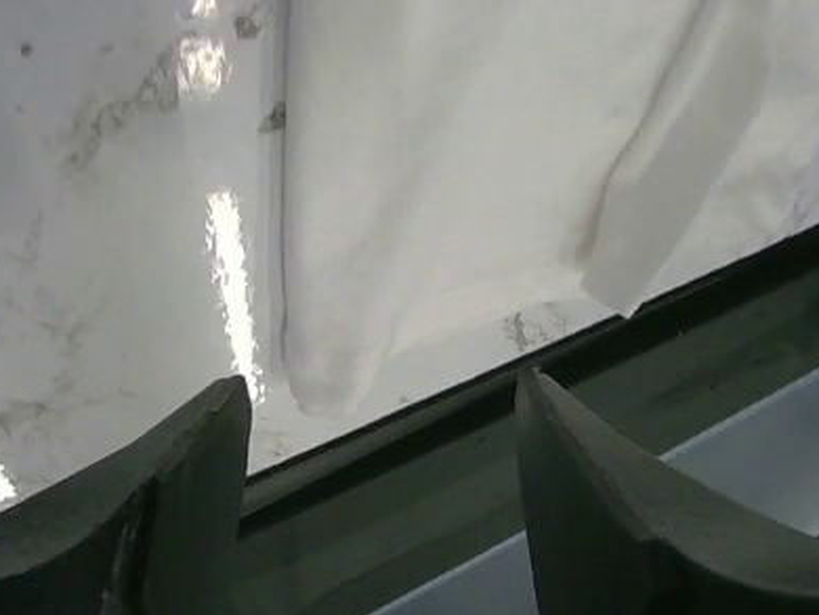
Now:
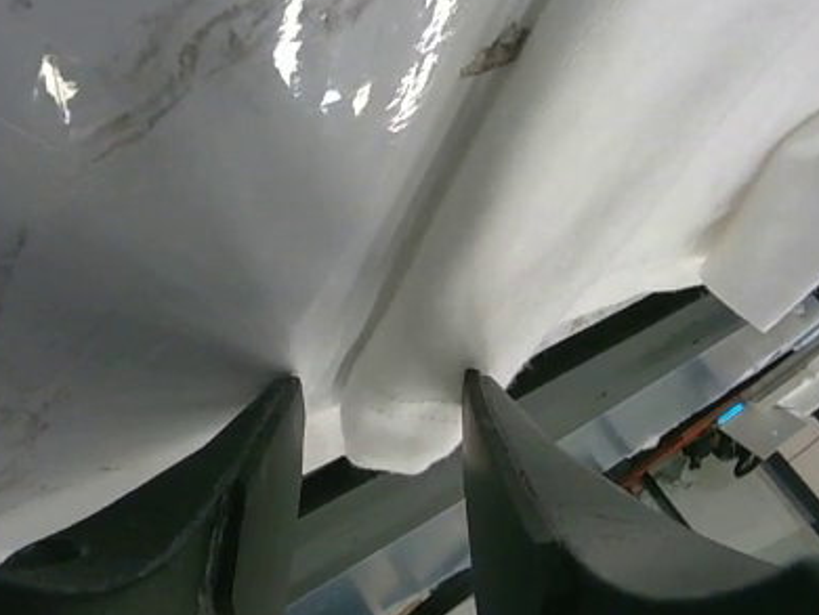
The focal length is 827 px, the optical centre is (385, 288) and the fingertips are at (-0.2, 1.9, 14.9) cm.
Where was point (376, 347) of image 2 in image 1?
[292, 322]
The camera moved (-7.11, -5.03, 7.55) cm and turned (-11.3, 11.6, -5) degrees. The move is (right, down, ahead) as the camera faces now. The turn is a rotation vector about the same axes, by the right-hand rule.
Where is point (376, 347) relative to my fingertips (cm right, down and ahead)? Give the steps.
Match in image 1: (292, 322)
Lens distortion: small
Without the rotation = (292, 322) rotated by (11.3, -11.6, 5) degrees = (118, 139)
Shift in x = 118 - 376 = -258 px
Pixels from centre = 118 - 385 = -267 px
Depth = (focal length · move right - pixels from centre · move ahead) / shift = (827 · (-7.11) - (-267) · 7.55) / (-258) = (-5879.97 - (-2015.85)) / (-258) = -3864.12 / (-258) = 15.0 cm
Right of the camera = (x - centre x) · depth / focal length = (376 - 385) · 15.0 / 827 = -0.2 cm
Down from the camera = (y - centre y) · depth / focal length = (347 - 288) · 15.0 / 827 = 1.1 cm
Offset = (right, down, depth) - fingertips = (-0.2, 1.1, 15.0) - (-0.2, 1.9, 14.9) = (0.0, -0.8, 0.1) cm
Between the fingers? maybe
